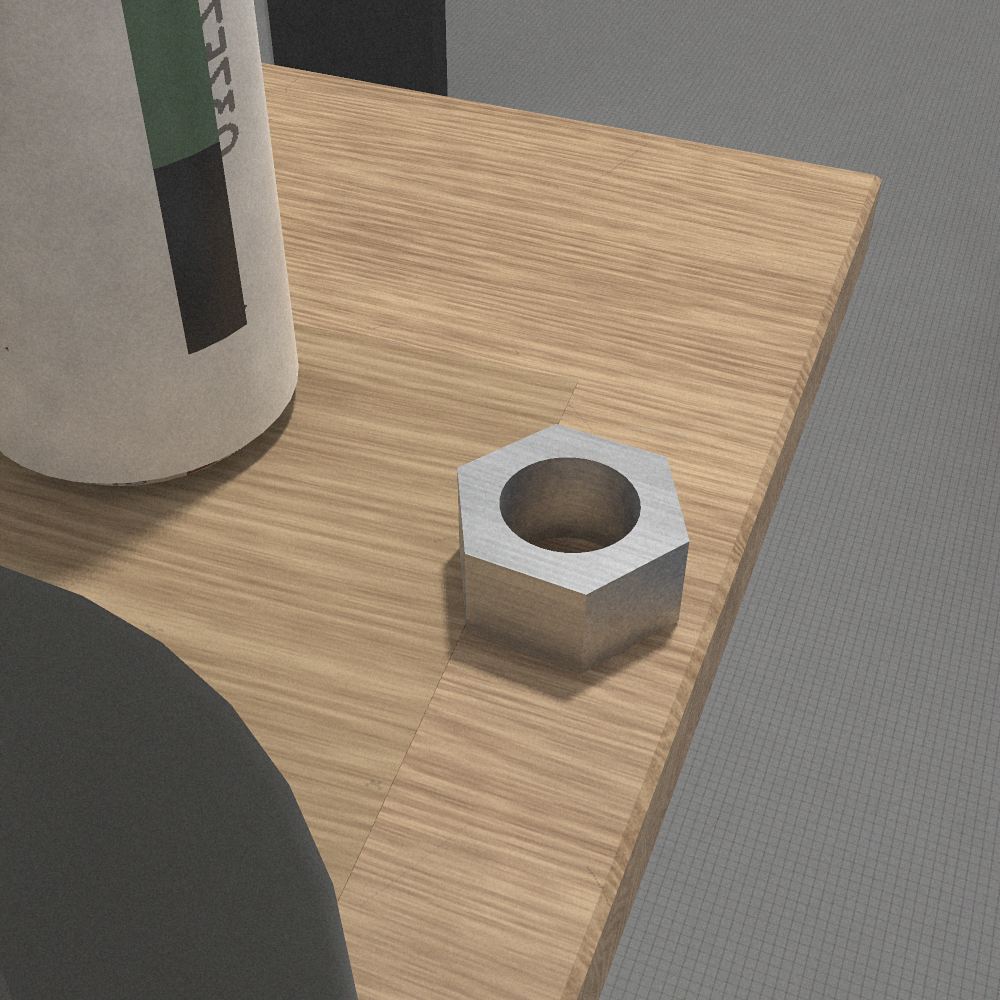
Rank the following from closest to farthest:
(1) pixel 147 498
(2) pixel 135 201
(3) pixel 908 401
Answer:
(2) pixel 135 201 < (1) pixel 147 498 < (3) pixel 908 401

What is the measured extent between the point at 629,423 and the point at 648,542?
0.201 ft

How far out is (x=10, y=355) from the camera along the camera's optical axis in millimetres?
243

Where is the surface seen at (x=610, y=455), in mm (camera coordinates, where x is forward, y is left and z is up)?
(246, -20, 8)

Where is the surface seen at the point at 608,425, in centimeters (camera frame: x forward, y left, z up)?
(28.5, -2.3, 1.6)

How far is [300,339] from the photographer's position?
307mm

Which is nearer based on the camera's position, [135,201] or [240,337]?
[135,201]

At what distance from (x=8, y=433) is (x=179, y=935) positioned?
0.388ft

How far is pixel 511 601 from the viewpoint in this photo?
9.02 inches

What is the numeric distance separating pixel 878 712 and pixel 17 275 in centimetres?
131.5

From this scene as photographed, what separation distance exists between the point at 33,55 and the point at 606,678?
13.6cm

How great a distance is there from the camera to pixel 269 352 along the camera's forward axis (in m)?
0.265

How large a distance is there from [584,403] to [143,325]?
0.319 ft

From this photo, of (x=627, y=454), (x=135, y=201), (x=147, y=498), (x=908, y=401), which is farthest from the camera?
(x=908, y=401)

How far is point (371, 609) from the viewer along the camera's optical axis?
0.803 ft

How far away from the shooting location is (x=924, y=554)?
160.0 centimetres

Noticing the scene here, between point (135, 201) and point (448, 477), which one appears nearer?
point (135, 201)

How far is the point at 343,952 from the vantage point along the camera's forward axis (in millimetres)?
173

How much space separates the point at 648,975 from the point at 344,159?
99.7 cm

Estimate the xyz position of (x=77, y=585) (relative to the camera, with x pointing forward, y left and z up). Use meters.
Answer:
(0.249, 0.079, -0.016)

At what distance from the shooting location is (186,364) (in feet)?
0.816

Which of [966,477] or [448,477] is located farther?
[966,477]

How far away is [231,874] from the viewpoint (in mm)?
185
